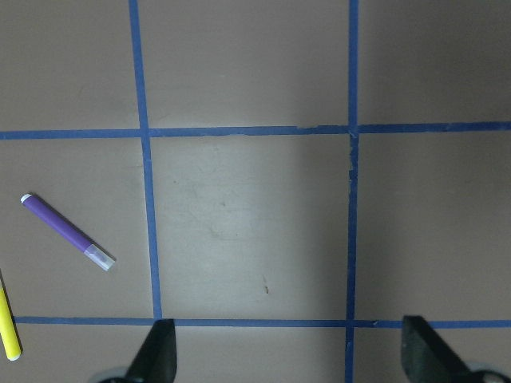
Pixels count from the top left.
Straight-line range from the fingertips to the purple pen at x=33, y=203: 15.7 in.
